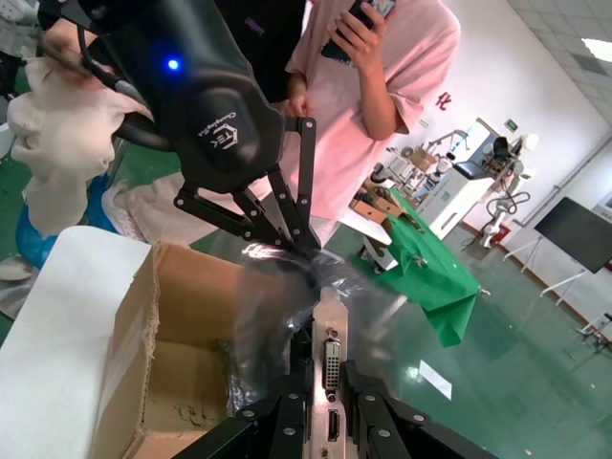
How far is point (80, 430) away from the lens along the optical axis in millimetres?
397

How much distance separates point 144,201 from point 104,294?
55.1cm

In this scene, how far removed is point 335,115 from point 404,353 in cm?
183.0

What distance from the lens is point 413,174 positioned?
6101 mm

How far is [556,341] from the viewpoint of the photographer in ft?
15.337

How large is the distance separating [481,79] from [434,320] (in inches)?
224.82

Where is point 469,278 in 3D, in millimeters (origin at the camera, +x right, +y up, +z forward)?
(830, -240, 1914)

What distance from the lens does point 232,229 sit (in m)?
0.271

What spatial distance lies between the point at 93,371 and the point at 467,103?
7049 mm

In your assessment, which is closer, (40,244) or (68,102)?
(68,102)

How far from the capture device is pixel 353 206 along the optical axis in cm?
164.4

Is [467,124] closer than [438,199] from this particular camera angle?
No

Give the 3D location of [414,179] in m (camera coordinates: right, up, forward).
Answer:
(1.737, 0.860, 6.112)

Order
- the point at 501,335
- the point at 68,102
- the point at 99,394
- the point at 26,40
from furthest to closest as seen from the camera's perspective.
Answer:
the point at 501,335, the point at 26,40, the point at 68,102, the point at 99,394

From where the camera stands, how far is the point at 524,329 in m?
4.307

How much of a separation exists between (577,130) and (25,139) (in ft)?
25.783

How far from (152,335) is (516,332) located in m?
4.530

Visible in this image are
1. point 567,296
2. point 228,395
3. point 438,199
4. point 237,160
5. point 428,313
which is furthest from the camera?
point 567,296

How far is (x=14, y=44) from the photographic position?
1.184 m

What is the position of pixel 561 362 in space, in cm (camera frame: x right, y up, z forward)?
(280.2, -144.6, 409.0)

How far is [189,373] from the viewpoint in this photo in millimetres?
528

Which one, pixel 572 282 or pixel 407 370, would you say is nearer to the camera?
pixel 407 370

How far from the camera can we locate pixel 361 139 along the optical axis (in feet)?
3.371
